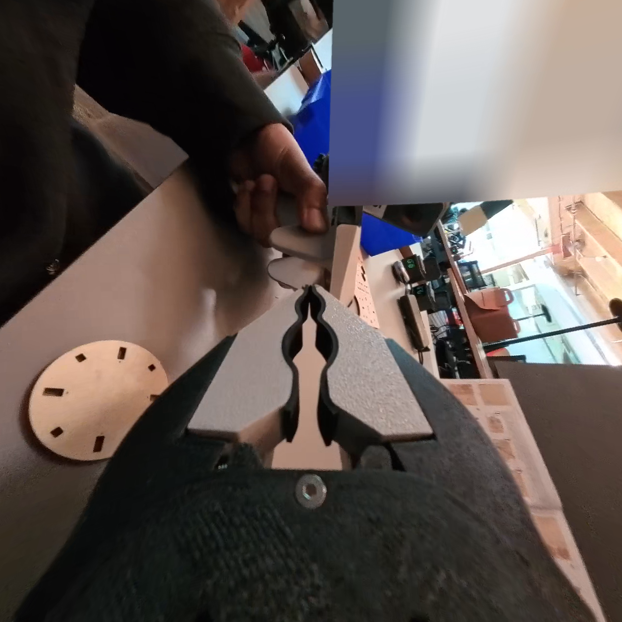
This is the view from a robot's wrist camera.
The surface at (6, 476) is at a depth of 9.4 cm.
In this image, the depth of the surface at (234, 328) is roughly 19.9 cm.
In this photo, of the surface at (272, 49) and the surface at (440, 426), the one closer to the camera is the surface at (440, 426).
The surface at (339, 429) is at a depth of 7.2 cm.
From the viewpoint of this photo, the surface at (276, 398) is 7.2 cm away.
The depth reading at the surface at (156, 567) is 4.1 cm.
